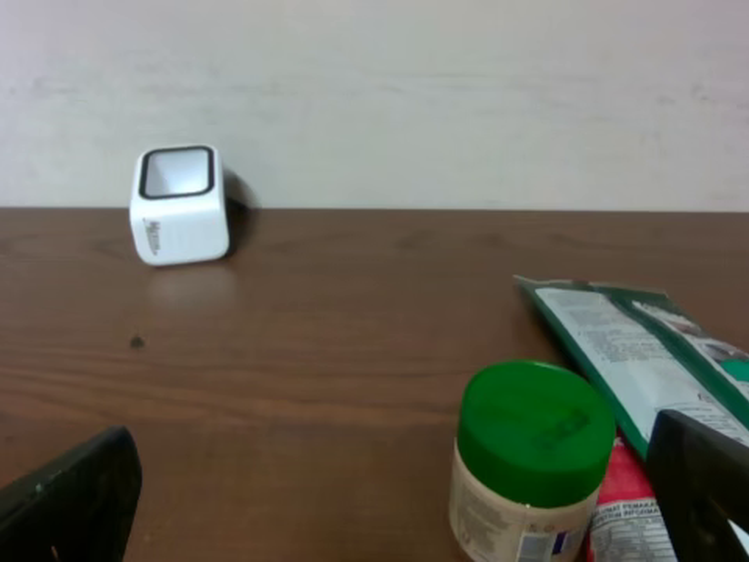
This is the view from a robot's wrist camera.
Q1. Do I correct left or right to get aligned with the jar at x=532, y=461?
A1. My answer: right.

Q2. How far am I from the scanner at x=178, y=203, measured at the fingertips? Measure in millimeters.
A2. The scanner at x=178, y=203 is 440 mm away.

Q3. How far away along the pointing direction is the jar at x=532, y=461 from the gripper fingertips? Measure in millimeters.
A3. I'd say 78 mm.

